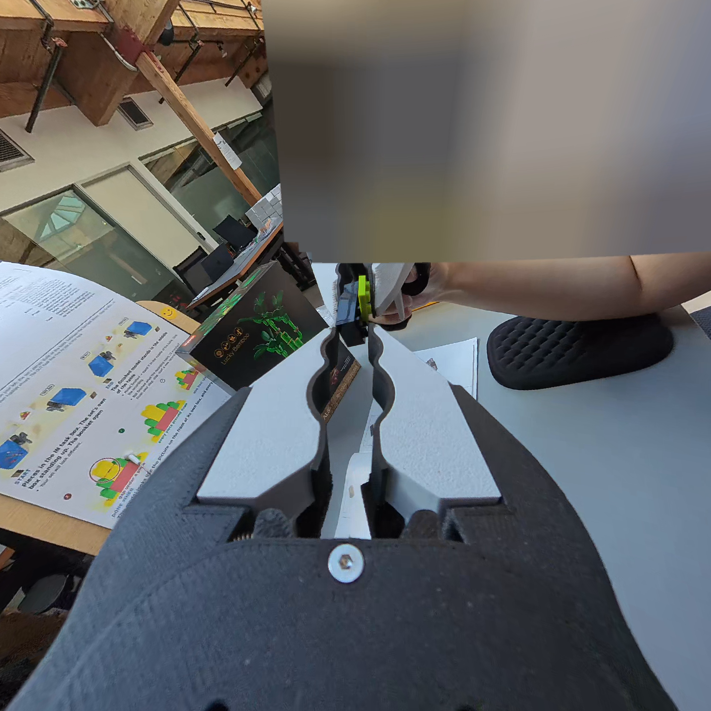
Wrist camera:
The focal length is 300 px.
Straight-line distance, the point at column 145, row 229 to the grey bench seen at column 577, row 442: 554.8cm.
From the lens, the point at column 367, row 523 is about 37.3cm away.
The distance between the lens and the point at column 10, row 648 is 162.8cm.
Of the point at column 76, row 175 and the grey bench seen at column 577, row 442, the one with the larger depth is the point at column 76, row 175.
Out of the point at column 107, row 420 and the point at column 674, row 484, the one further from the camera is the point at column 107, row 420.
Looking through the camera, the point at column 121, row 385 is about 42.5cm away.
